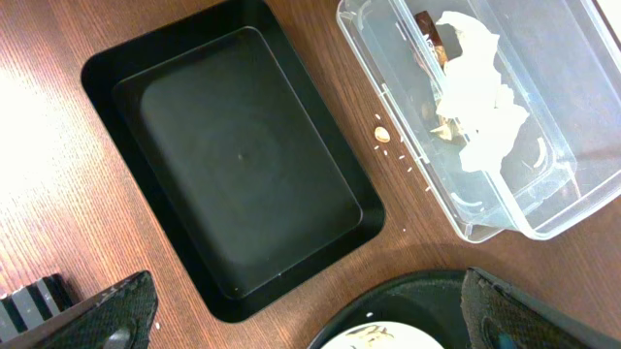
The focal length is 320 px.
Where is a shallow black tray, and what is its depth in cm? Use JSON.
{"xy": [246, 170], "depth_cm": 32.9}
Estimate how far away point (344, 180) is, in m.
0.347
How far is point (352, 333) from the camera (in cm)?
31.8
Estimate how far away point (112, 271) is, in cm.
29.5
